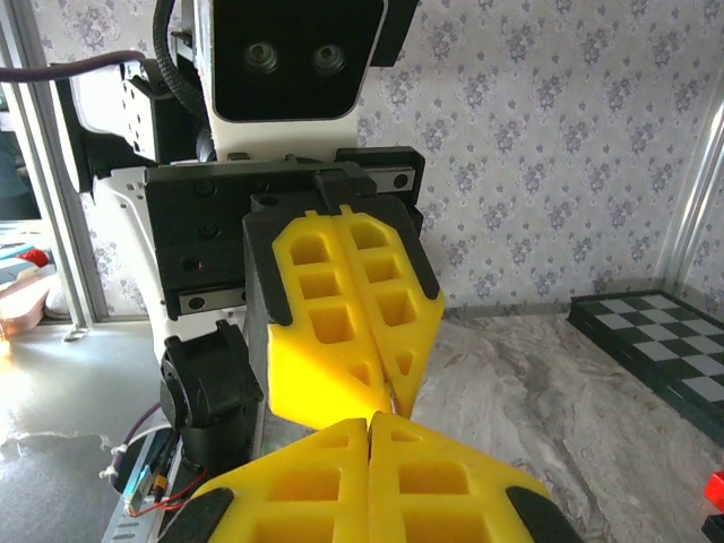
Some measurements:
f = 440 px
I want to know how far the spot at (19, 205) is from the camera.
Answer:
It's roughly 117.8 cm from the lens.
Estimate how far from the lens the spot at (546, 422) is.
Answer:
Looks like 52.2 cm.
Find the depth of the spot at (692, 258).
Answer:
Roughly 78.3 cm.
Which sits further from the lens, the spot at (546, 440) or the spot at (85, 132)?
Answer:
The spot at (546, 440) is further away.
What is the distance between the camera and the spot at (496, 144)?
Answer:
I'd estimate 68.9 cm.
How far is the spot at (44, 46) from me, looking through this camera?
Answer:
Approximately 56.3 cm.
